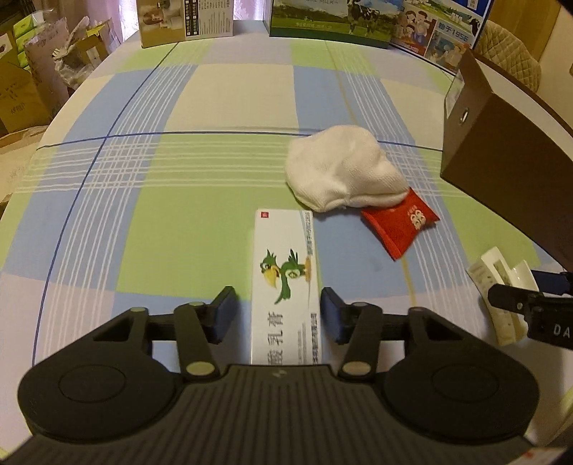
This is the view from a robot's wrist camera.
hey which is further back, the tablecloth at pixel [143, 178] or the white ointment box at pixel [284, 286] tablecloth
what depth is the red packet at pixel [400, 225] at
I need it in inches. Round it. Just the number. 8
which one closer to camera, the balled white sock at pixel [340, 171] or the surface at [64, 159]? balled white sock at pixel [340, 171]
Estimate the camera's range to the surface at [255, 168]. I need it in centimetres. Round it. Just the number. 24
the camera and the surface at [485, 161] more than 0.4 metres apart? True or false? False
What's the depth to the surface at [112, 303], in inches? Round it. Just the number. 6
